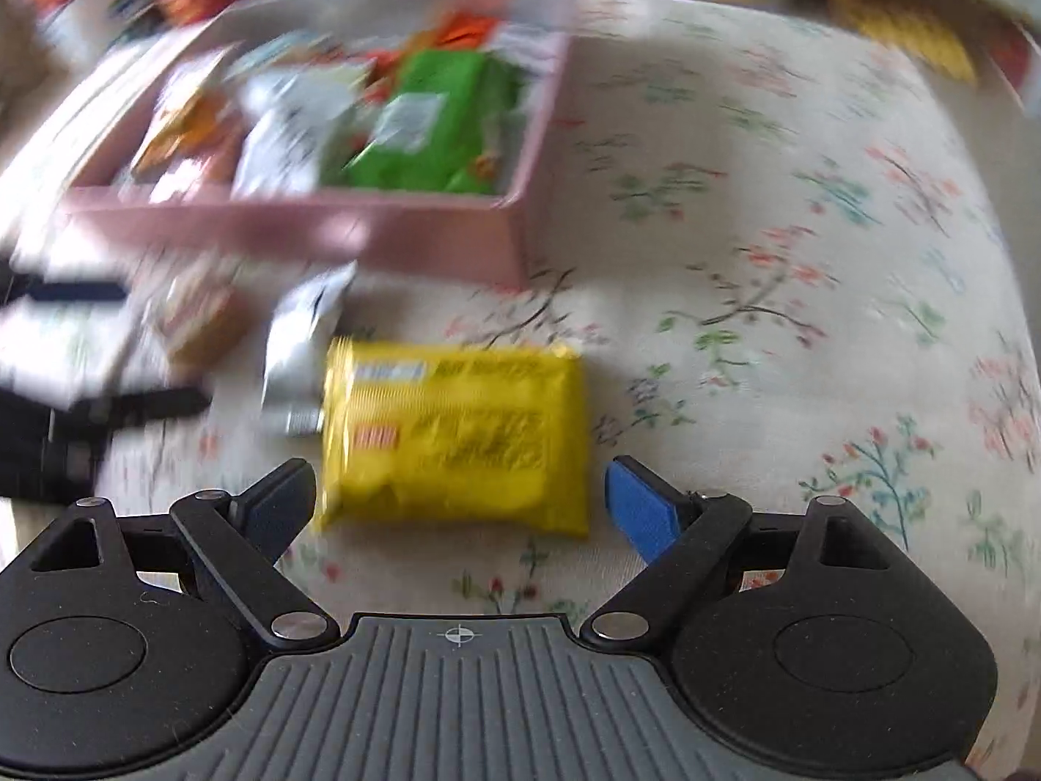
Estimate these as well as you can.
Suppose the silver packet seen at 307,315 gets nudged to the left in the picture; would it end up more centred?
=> no
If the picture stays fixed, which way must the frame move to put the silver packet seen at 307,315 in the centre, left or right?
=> left
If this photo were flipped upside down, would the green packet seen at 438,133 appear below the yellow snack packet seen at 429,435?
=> yes
